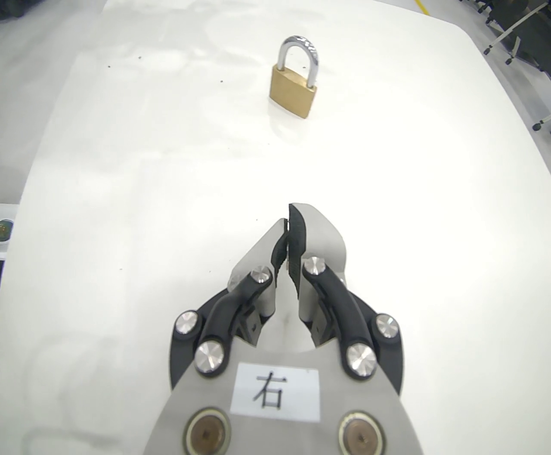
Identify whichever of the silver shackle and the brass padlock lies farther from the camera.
brass padlock
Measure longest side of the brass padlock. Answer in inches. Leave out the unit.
2.4
